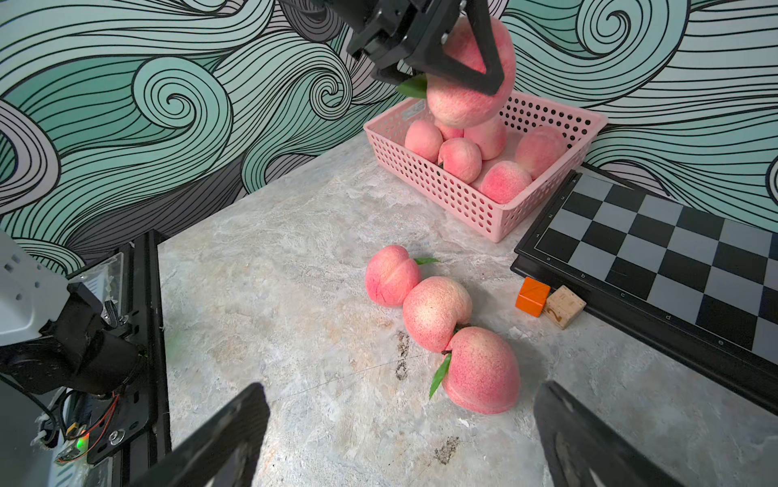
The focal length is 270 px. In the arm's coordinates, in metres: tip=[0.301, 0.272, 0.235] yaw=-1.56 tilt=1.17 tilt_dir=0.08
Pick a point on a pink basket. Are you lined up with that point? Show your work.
Pink basket: at (492, 218)
Going straight down, the gripper lands at: (437, 455)
Gap right in the picture ~ 0.102 m
Gap up in the picture ~ 0.245 m
Picture right, in the arm's axes = (cos(yaw), sin(yaw)) = (cos(-1.56), sin(-1.56)) = (0.011, -1.000)
Picture up, in the arm's axes = (-sin(yaw), cos(yaw)) = (1.000, 0.011)
Move = gap right * picture right + gap up * picture up = 0.102 * (0.011, -1.000) + 0.245 * (1.000, 0.011) = (0.246, -0.099) m
Goal = tip + move = (0.301, 0.272) + (0.246, -0.099) = (0.547, 0.173) m
Distance to move = sqrt(0.246**2 + (-0.099)**2) = 0.265 m
Lined up (within 0.02 m)? 0.265 >= 0.02, so no
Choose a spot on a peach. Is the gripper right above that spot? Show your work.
Peach: at (439, 303)
Going straight down, the gripper lands at: (437, 455)
Gap right in the picture ~ 0.016 m
Gap up in the picture ~ 0.120 m
Picture right, in the arm's axes = (cos(yaw), sin(yaw)) = (cos(-1.56), sin(-1.56)) = (0.011, -1.000)
Picture up, in the arm's axes = (-sin(yaw), cos(yaw)) = (1.000, 0.011)
Move = gap right * picture right + gap up * picture up = 0.016 * (0.011, -1.000) + 0.120 * (1.000, 0.011) = (0.120, -0.015) m
Goal = tip + move = (0.301, 0.272) + (0.120, -0.015) = (0.421, 0.257) m
Distance to move = sqrt(0.120**2 + (-0.015)**2) = 0.121 m
Lined up (within 0.02 m)? 0.121 >= 0.02, so no
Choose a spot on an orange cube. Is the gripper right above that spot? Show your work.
Orange cube: at (531, 301)
Going straight down, the gripper lands at: (437, 455)
Gap right in the picture ~ 0.124 m
Gap up in the picture ~ 0.137 m
Picture right, in the arm's axes = (cos(yaw), sin(yaw)) = (cos(-1.56), sin(-1.56)) = (0.011, -1.000)
Picture up, in the arm's axes = (-sin(yaw), cos(yaw)) = (1.000, 0.011)
Move = gap right * picture right + gap up * picture up = 0.124 * (0.011, -1.000) + 0.137 * (1.000, 0.011) = (0.138, -0.122) m
Goal = tip + move = (0.301, 0.272) + (0.138, -0.122) = (0.439, 0.150) m
Distance to move = sqrt(0.138**2 + (-0.122)**2) = 0.184 m
Lined up (within 0.02 m)? 0.184 >= 0.02, so no
